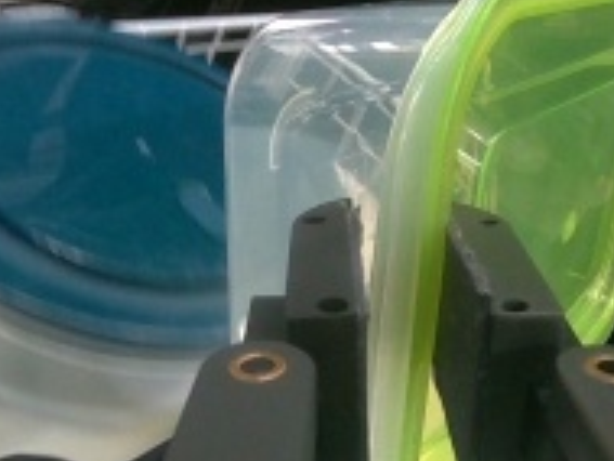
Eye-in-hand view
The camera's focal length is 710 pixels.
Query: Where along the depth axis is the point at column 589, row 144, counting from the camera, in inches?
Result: 7.7 in
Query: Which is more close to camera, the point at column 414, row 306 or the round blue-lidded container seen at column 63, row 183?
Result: the point at column 414, row 306
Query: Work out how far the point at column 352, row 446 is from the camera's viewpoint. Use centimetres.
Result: 8.4 cm
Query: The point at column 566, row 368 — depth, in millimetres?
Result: 75 mm
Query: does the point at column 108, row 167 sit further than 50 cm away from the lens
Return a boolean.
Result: false
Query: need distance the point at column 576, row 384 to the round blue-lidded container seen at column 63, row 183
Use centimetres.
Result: 17.1 cm
